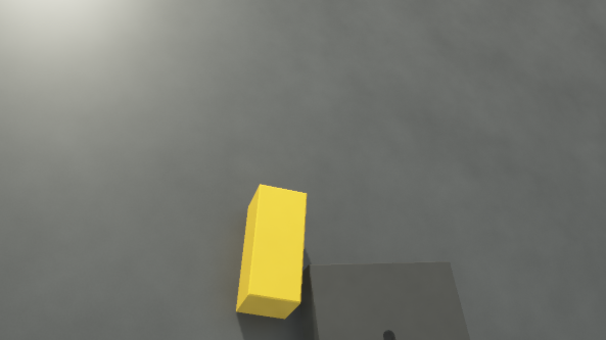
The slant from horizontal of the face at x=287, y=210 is 0°.
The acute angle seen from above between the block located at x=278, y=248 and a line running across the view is 87°.
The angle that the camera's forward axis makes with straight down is 34°.
